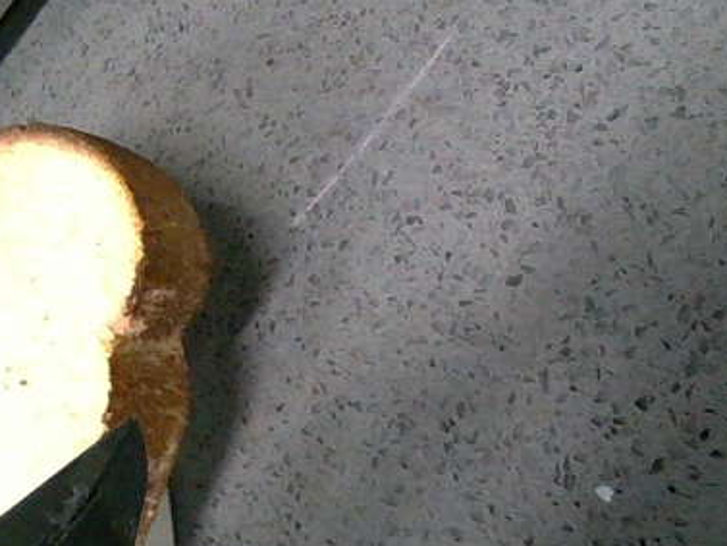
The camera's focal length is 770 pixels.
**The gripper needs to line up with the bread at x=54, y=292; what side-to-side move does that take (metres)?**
It comes to 0.079 m to the left.

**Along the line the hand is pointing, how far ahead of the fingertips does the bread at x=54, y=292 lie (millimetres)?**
It's 64 mm.

